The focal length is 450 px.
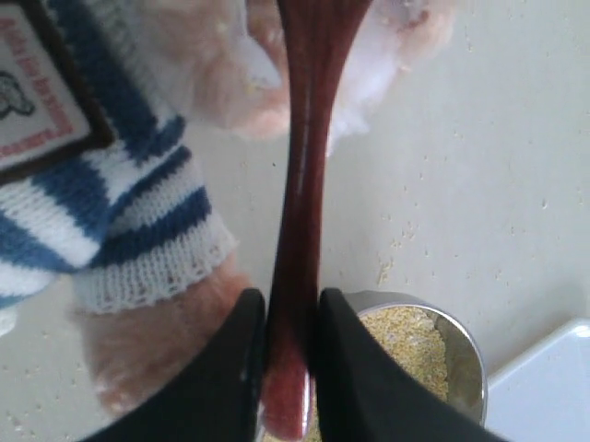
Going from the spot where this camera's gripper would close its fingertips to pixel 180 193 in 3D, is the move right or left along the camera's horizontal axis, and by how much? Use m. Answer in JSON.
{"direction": "left", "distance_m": 0.029}

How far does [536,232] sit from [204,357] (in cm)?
32.7

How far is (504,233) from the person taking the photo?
32.9cm

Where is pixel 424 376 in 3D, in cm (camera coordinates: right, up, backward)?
(7.5, -10.0, -26.3)

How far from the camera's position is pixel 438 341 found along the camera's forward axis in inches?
10.25

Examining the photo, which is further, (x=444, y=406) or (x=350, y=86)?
(x=350, y=86)

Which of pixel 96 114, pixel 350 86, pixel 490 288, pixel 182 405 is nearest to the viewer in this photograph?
pixel 182 405

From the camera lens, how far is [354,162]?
0.881 ft

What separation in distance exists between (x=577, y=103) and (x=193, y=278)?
33.8 centimetres

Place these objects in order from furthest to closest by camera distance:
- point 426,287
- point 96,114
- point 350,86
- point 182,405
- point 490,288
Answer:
point 490,288
point 426,287
point 350,86
point 96,114
point 182,405

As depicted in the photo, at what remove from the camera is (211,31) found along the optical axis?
0.081 metres

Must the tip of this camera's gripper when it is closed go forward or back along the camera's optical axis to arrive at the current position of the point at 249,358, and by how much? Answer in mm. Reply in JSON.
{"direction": "back", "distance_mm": 37}

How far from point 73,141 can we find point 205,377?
0.052 metres

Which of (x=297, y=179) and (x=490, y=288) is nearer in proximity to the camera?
(x=297, y=179)

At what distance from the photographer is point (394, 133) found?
0.277m

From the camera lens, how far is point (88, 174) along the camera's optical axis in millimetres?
95

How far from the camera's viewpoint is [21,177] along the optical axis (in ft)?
0.287

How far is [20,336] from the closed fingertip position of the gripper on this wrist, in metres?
0.155

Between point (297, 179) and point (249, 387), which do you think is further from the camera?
point (297, 179)

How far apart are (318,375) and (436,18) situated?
89 mm

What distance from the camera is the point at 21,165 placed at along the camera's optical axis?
8.7 cm

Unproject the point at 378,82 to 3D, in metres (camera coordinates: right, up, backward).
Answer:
(0.022, 0.032, -0.120)

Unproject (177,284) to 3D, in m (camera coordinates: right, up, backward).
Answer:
(-0.030, -0.021, -0.118)

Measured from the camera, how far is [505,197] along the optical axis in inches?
12.76

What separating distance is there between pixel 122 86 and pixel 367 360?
71mm

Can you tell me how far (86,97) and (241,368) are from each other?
0.058 meters

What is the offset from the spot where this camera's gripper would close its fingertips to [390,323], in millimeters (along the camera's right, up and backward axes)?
(53, -34, -126)
